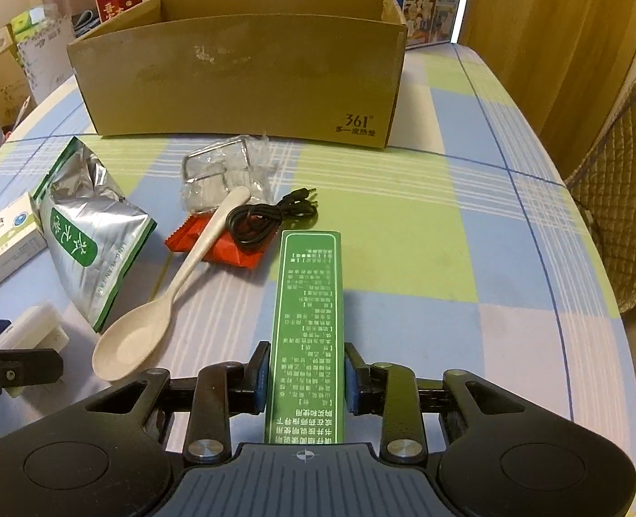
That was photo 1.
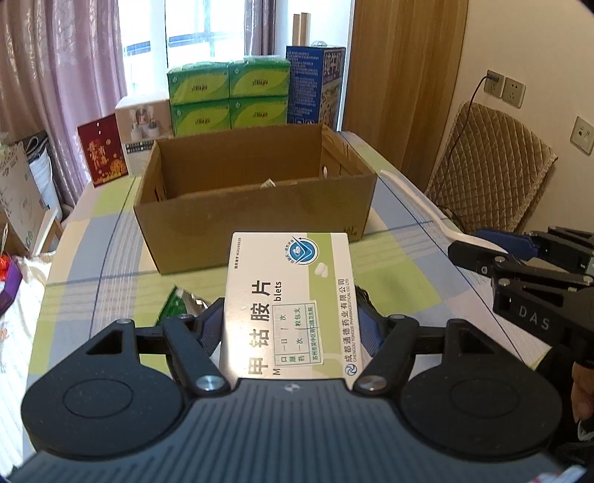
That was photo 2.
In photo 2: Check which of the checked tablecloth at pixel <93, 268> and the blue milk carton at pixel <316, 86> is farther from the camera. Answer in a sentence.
I think the blue milk carton.
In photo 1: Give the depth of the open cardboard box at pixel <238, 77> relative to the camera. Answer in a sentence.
That's 27cm.
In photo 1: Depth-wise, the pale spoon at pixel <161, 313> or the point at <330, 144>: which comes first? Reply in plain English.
The pale spoon at pixel <161, 313>, by the look of it.
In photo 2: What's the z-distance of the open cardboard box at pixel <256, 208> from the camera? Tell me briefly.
Approximately 35cm.
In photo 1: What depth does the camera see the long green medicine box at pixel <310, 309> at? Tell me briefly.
About 12cm.
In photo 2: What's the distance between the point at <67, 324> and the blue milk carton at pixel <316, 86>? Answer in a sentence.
I'd say 65cm.
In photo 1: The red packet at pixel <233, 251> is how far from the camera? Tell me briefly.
Maybe 21cm.
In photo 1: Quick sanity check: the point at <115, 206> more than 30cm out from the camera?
Nope.
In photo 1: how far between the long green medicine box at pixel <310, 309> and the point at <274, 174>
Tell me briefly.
About 20cm apart.
